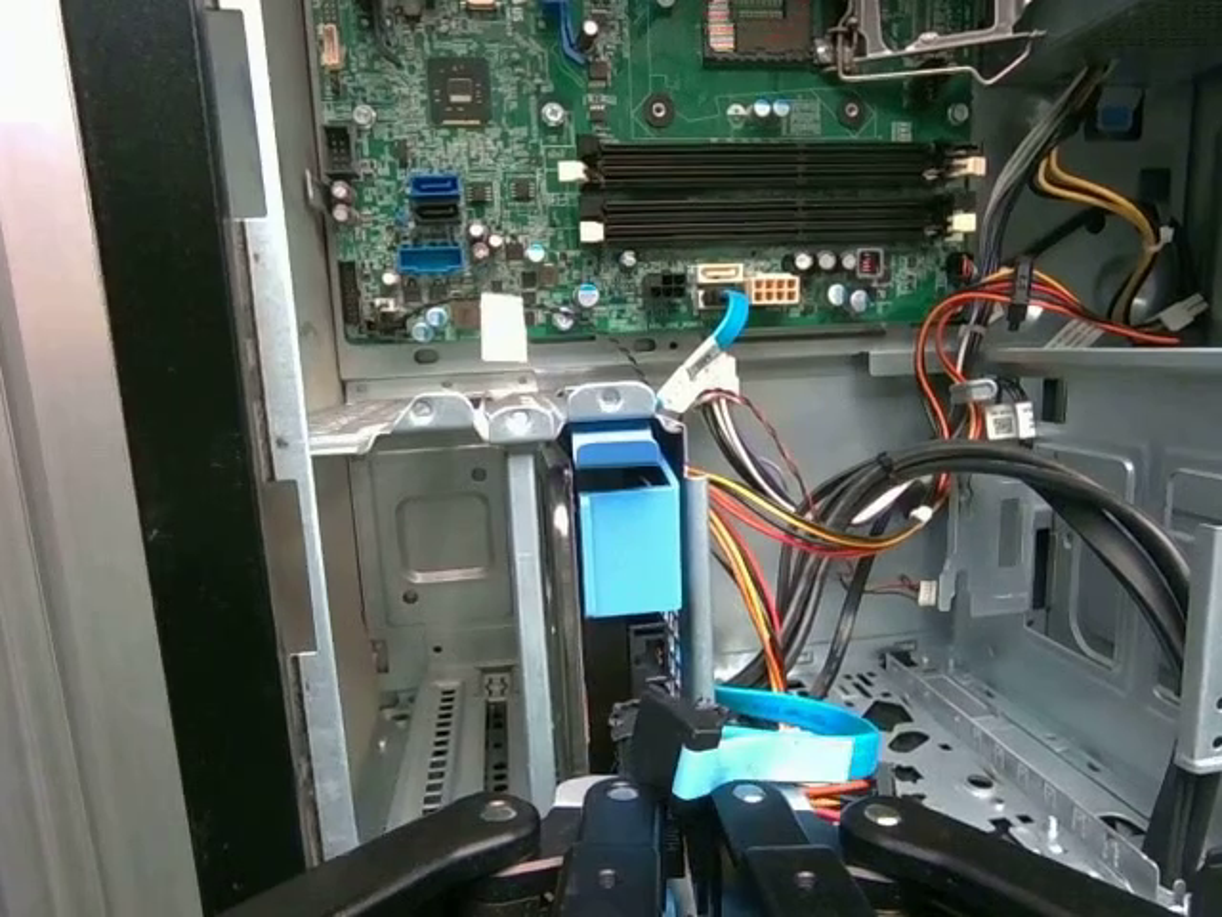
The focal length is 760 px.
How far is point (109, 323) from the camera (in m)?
0.119
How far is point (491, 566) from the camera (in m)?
0.313
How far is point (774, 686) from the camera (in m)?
0.253
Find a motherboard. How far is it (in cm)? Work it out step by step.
Pixel: (608, 163)
Opposite edges: (323, 171), (978, 171)
Span in pixels = 978 - 323 = 655 px
Actual span: about 23.8 cm
Distance = focal length * actual span / span in pixels = 760 * 23.8 / 655 = 27.6 cm
